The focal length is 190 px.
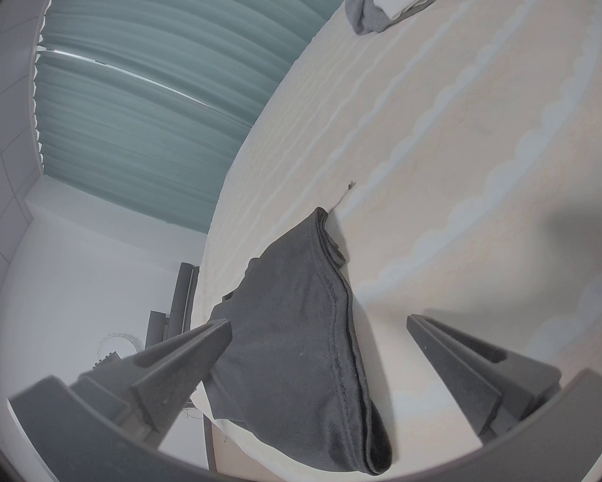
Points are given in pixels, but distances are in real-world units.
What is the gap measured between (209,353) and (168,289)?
2.77 m

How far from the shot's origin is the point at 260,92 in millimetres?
1206

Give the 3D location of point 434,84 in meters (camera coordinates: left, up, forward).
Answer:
(-0.110, 0.129, 0.108)

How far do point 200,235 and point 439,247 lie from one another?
8.991 ft

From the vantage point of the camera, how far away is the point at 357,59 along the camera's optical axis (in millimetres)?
228

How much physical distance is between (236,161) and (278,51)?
0.85 meters

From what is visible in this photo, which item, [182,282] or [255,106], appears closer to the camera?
[255,106]

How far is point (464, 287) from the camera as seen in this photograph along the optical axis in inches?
3.03

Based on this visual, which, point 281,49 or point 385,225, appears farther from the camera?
point 281,49

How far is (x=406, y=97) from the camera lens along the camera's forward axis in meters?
0.13

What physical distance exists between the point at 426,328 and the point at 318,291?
3.65 inches

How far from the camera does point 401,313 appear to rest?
10.3 cm

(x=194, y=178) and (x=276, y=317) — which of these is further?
(x=194, y=178)

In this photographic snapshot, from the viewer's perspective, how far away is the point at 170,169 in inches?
65.01

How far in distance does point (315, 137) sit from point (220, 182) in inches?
73.44

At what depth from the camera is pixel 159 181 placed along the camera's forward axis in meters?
1.73

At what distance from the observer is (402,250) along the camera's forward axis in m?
0.11

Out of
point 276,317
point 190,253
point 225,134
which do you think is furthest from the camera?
point 190,253

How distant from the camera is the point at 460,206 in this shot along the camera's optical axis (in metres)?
0.09

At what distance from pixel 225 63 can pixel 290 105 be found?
3.694 feet

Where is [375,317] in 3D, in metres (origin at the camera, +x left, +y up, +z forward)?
(-0.048, -0.050, 0.116)

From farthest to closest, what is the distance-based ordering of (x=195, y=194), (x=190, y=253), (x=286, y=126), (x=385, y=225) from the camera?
(x=190, y=253) > (x=195, y=194) > (x=286, y=126) > (x=385, y=225)

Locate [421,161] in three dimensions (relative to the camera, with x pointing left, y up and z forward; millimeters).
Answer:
(-84, 55, 113)
